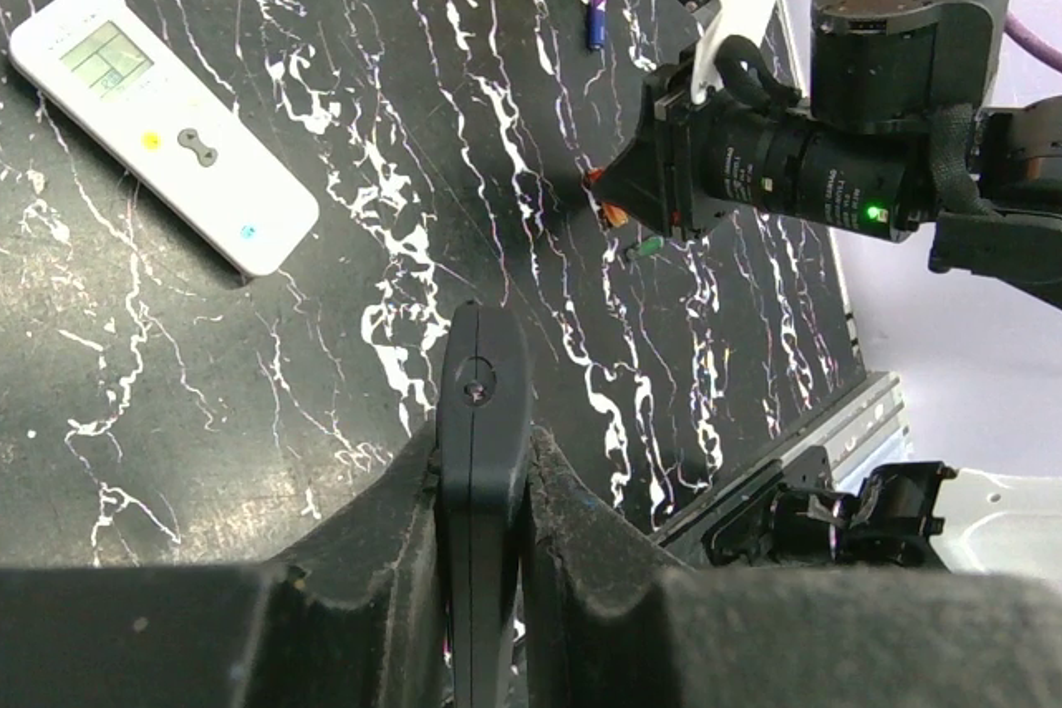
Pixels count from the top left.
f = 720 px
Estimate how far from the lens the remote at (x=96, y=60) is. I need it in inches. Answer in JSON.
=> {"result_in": 11.1}
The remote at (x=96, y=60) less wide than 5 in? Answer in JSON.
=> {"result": true}
